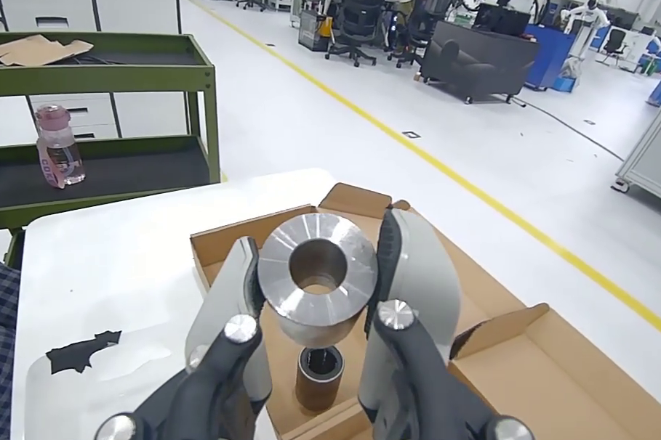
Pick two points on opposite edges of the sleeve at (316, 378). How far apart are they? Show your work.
Real size ≈ 4.7 cm
Opposite edges: (296, 377), (340, 381)
Size in pixels = sqrt((340 - 296)^2 + (381 - 377)^2) = 44 px
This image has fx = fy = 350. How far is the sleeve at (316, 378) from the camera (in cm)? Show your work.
Depth = focal length * real size / size in pixels = 350 * 4.7 / 44 = 37.4 cm
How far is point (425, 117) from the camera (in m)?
2.85
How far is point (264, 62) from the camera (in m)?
3.46
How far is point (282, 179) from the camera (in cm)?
76.7
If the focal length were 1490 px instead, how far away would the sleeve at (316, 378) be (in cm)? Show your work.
Depth = focal length * real size / size in pixels = 1490 * 4.7 / 44 = 159.2 cm
